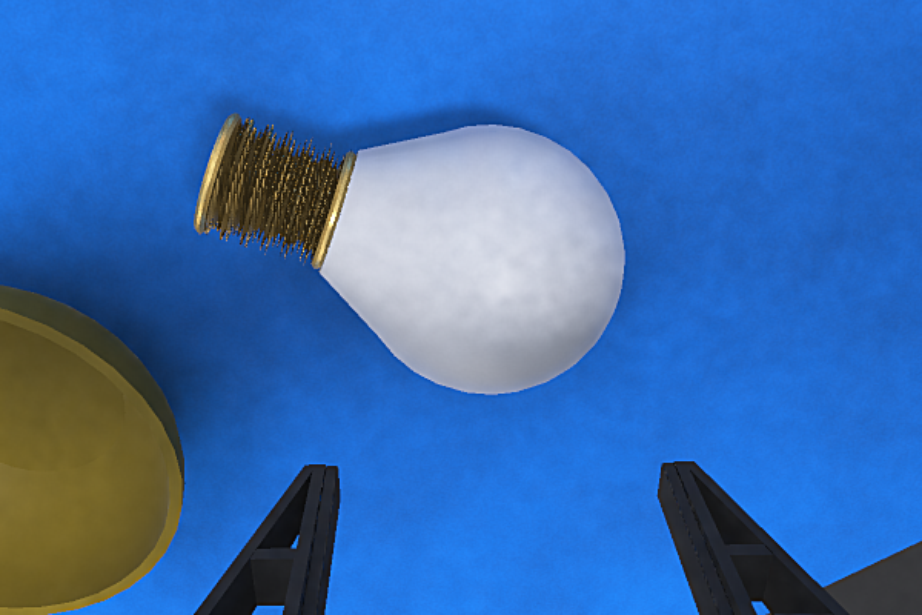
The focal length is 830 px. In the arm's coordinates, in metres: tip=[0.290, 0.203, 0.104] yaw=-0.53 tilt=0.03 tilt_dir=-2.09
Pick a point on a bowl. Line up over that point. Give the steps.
Bowl: at (46, 455)
Going straight down, the gripper lands at: (484, 344)
Offset right in the image ≈ -0.116 m
Offset up in the image ≈ -0.070 m
Image right, in the arm's axes = (cos(yaw), sin(yaw)) = (cos(-0.53), sin(-0.53)) = (0.863, -0.506)
Image up, in the arm's axes = (-sin(yaw), cos(yaw)) = (0.506, 0.863)
Move = offset right × image right + offset up × image up = -0.116 × (0.863, -0.506) + (-0.070) × (0.506, 0.863) = (-0.136, -0.002) m
Target = tip + move = (0.290, 0.203) + (-0.136, -0.002) = (0.154, 0.201) m
Distance to move = √((-0.136)² + (-0.002)²) = 0.136 m
Lined up already (within 0.02 m)? 0.136 ≥ 0.02, so no
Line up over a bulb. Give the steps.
Bulb: at (438, 243)
Going straight down, the gripper lands at: (484, 344)
Offset right in the image ≈ -0.009 m
Offset up in the image ≈ 0.017 m
Image right, in the arm's axes = (cos(yaw), sin(yaw)) = (cos(-0.53), sin(-0.53)) = (0.863, -0.506)
Image up, in the arm's axes = (-sin(yaw), cos(yaw)) = (0.506, 0.863)
Move = offset right × image right + offset up × image up = -0.009 × (0.863, -0.506) + 0.017 × (0.506, 0.863) = (0.001, 0.019) m
Target = tip + move = (0.290, 0.203) + (0.001, 0.019) = (0.291, 0.222) m
Distance to move = √(0.001² + 0.019²) = 0.019 m
Lined up already (within 0.02 m)? 0.019 < 0.02, so yes
